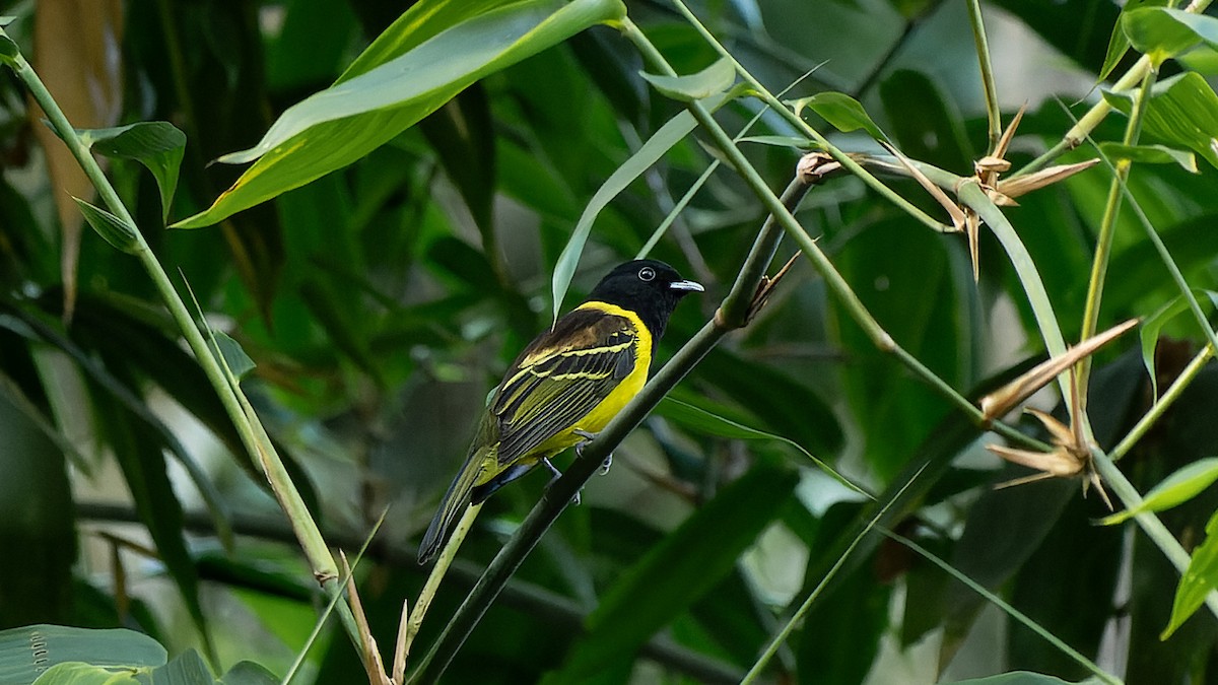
In the real world, how wide is the perched bird @ (x=565, y=384)? 4.5 centimetres
Measure longest side of the perched bird @ (x=565, y=384). 16.0 centimetres
distance from camera to the perched bird @ (x=565, y=384)? 76.4 centimetres
